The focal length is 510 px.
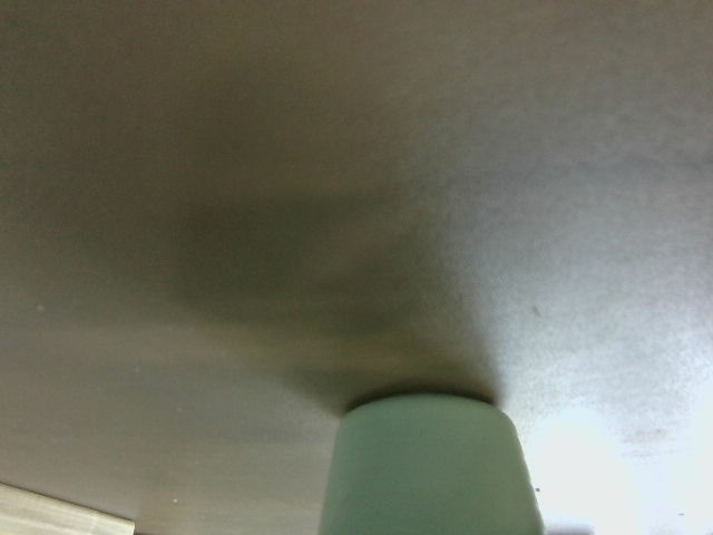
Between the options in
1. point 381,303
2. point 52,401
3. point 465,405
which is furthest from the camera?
point 52,401

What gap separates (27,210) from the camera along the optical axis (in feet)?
0.282

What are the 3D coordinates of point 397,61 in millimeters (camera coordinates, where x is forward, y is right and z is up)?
(61, 5, 24)

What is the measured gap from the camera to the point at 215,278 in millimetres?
102

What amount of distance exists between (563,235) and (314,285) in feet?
0.155

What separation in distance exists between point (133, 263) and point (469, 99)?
0.226 feet

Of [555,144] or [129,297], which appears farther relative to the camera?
[129,297]

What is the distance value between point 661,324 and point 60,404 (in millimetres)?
175

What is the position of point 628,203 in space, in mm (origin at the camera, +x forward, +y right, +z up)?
(81, 43, 10)

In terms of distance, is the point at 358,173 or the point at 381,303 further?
the point at 381,303

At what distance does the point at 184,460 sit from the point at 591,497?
0.209 m

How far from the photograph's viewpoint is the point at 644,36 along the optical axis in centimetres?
5.8

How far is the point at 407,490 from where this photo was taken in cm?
12.5

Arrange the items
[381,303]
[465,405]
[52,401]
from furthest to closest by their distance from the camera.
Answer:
[52,401] → [465,405] → [381,303]

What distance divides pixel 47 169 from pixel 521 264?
0.081m

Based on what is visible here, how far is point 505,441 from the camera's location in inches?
5.53

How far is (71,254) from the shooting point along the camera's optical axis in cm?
9.6

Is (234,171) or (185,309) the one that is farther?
(185,309)

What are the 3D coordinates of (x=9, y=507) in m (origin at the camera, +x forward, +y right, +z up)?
(0.280, -0.191, -0.132)

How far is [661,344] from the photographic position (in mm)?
122

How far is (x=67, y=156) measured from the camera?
0.075 m

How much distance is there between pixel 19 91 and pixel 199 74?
0.080 ft

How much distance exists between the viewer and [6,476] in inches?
10.34
